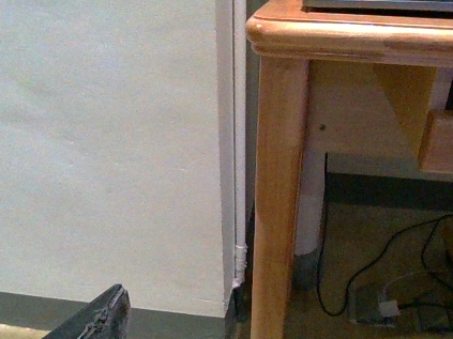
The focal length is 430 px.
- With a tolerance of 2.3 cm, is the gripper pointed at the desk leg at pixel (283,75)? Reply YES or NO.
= YES
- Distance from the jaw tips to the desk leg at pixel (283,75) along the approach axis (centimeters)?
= 26.1
